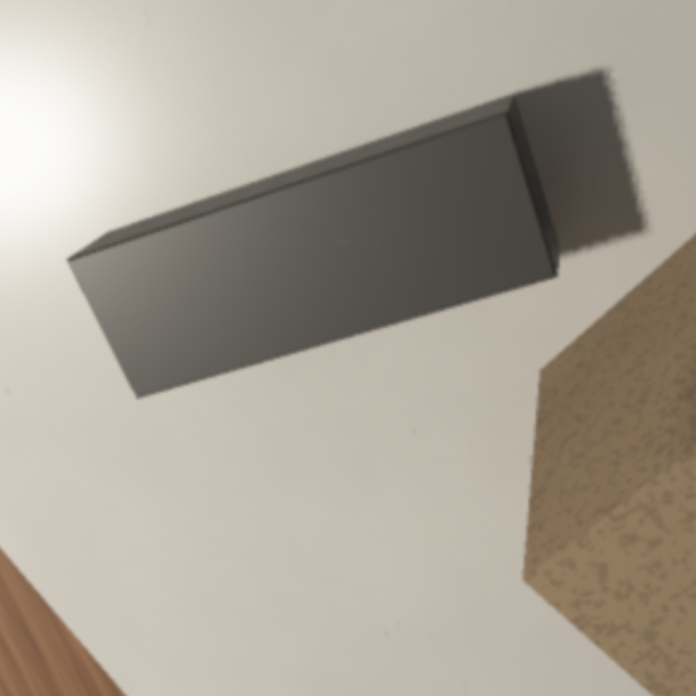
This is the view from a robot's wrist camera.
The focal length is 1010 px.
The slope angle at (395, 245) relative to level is 0 deg.
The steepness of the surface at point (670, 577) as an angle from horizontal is 0 deg.
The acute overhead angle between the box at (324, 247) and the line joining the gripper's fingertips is 20 deg.
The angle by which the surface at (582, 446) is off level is 90 deg.
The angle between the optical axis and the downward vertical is 25 deg.
